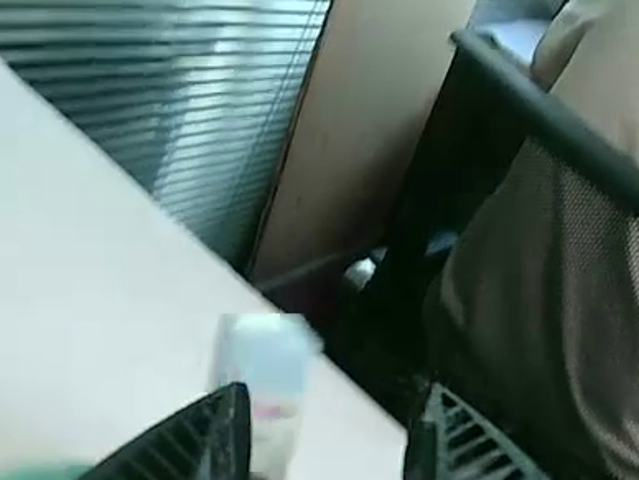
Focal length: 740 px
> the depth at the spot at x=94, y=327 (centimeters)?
About 42.9 cm from the camera.
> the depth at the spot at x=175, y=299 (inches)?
I'd estimate 18.6 in.
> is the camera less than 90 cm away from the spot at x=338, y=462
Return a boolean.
True
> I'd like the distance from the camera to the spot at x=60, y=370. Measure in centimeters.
Maybe 39.6 cm.
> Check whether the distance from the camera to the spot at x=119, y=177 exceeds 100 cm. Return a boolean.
False
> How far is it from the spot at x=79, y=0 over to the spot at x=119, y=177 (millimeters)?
It comes to 348 mm.
